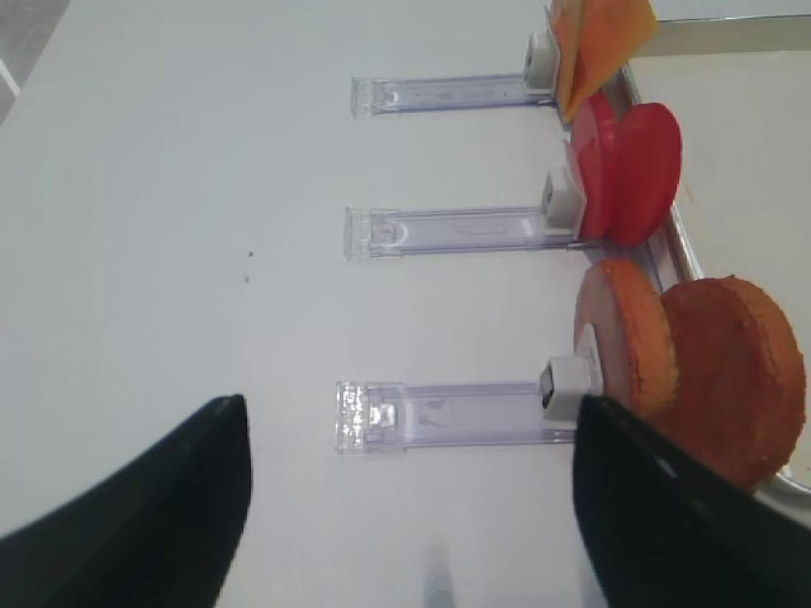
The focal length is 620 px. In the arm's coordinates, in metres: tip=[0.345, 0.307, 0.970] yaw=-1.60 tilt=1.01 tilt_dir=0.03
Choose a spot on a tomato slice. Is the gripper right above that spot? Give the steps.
Tomato slice: pixel (649, 133)
Going straight down, the gripper lands at: (447, 597)
Error right in the image ≈ 0.121 m
Error up in the image ≈ 0.208 m
Image right, in the arm's axes = (cos(yaw), sin(yaw)) = (cos(-1.60), sin(-1.60)) = (-0.029, -1.000)
Image up, in the arm's axes = (-sin(yaw), cos(yaw)) = (1.000, -0.029)
Move = error right * image right + error up * image up = 0.121 * (-0.029, -1.000) + 0.208 * (1.000, -0.029) = (0.204, -0.127) m
Goal = tip + move = (0.345, 0.307) + (0.204, -0.127) = (0.549, 0.180) m
Distance to move = sqrt(0.204^2 + (-0.127)^2) = 0.240 m
Lined up (within 0.02 m)? 0.240 >= 0.02, so no
